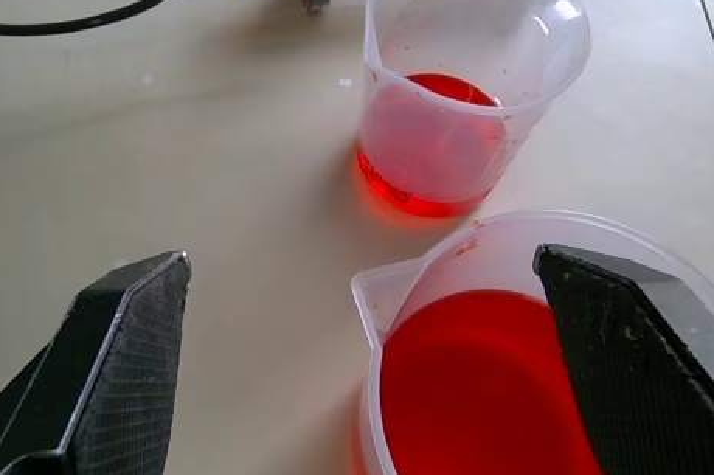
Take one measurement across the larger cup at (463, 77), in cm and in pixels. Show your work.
Real size ≈ 7.3 cm
Endpoints: (367, 71), (570, 84)
Apparent size = √((570 − 367)² + (84 − 71)²) = 203 px
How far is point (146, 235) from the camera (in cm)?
27.1
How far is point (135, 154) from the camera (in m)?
0.29
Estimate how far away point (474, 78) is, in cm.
26.7
